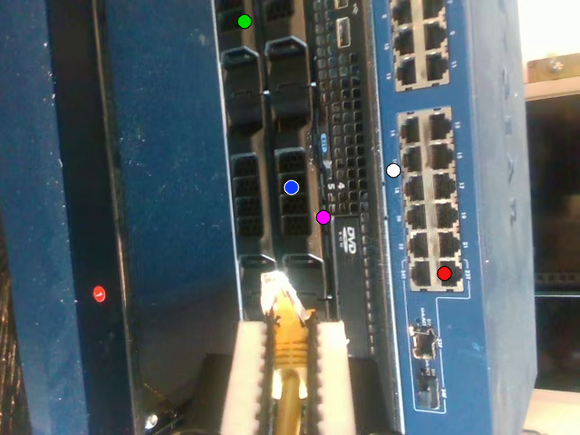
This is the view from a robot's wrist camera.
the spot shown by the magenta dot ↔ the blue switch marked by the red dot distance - 7 cm
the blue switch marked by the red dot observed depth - 27 cm
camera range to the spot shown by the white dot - 28 cm
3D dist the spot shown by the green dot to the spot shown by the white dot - 11 cm
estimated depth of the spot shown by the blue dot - 29 cm
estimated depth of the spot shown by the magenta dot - 29 cm
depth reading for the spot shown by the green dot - 29 cm
